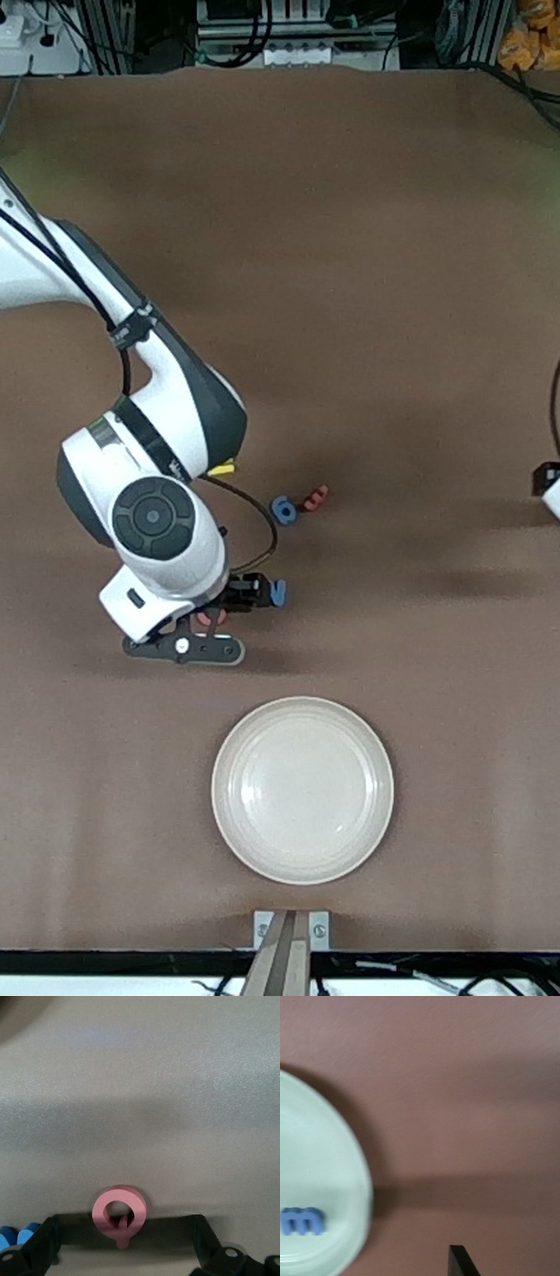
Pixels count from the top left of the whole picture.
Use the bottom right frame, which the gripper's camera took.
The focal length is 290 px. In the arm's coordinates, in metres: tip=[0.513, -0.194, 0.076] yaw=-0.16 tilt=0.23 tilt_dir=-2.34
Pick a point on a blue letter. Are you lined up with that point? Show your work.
Blue letter: at (302, 1221)
Going straight down, the gripper lands at: (382, 1197)
Error right in the picture ≈ -0.069 m
Error up in the picture ≈ -0.020 m
Picture right, in the arm's axes = (cos(yaw), sin(yaw)) = (cos(-0.16), sin(-0.16)) = (0.987, -0.159)
Picture up, in the arm's axes = (-sin(yaw), cos(yaw)) = (0.159, 0.987)
Move = error right × picture right + error up × picture up = -0.069 × (0.987, -0.159) + (-0.020) × (0.159, 0.987) = (-0.071, -0.009) m
New position = tip + move = (0.513, -0.194) + (-0.071, -0.009) = (0.442, -0.203) m
Distance to move = √((-0.071)² + (-0.009)²) = 0.072 m
Lined up (within 0.02 m)? 0.072 ≥ 0.02, so no
